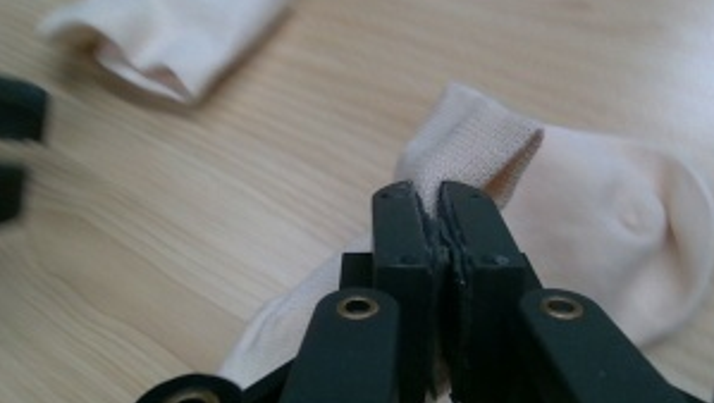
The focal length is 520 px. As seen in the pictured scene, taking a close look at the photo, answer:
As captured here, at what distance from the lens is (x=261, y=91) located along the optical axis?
9.21 inches

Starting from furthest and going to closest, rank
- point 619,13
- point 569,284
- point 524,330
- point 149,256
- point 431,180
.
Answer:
point 619,13
point 149,256
point 569,284
point 431,180
point 524,330

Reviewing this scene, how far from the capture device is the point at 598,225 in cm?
17.1

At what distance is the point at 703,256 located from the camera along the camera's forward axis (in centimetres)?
16.4

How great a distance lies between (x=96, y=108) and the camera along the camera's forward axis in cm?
23.8

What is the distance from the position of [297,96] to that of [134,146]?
0.071 metres

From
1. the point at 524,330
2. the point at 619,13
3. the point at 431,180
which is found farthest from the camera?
the point at 619,13

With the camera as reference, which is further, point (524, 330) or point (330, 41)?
point (330, 41)

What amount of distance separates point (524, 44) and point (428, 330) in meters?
0.194

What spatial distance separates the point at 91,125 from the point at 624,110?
0.227m

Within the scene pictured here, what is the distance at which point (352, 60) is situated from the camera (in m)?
0.240

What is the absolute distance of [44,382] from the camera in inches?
6.56

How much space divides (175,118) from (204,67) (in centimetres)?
2.6

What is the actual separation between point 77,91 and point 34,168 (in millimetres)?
45

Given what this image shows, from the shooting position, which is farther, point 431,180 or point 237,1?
point 237,1

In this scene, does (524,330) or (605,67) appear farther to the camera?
(605,67)

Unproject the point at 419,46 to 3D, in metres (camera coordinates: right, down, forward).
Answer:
(0.029, -0.073, 0.242)

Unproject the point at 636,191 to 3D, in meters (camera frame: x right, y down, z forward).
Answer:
(0.100, -0.003, 0.180)

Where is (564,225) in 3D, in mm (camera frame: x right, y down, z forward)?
(71, 8, 173)

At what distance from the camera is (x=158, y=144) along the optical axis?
0.221 metres

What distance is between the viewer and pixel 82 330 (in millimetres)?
176

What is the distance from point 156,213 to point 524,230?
0.444 ft

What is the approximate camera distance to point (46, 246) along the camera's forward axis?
0.197 meters
